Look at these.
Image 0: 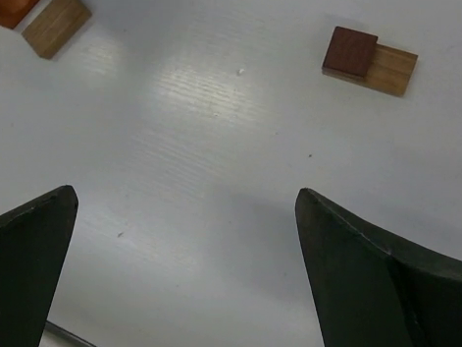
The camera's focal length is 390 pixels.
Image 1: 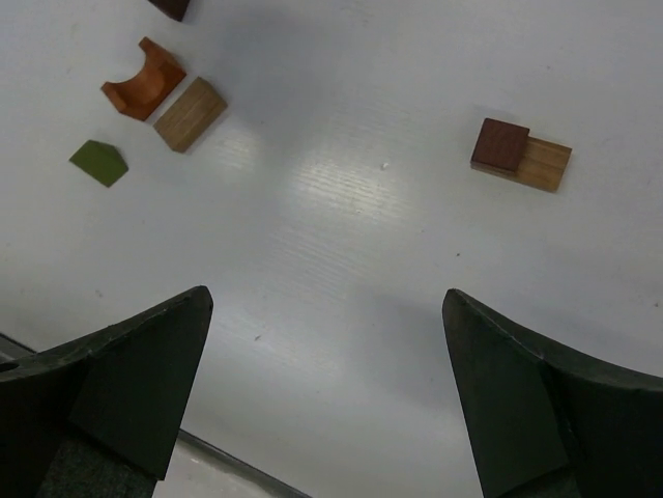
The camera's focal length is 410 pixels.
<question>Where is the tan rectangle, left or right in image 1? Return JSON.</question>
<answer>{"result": "left"}</answer>
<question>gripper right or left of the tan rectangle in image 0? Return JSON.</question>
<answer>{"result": "right"}</answer>
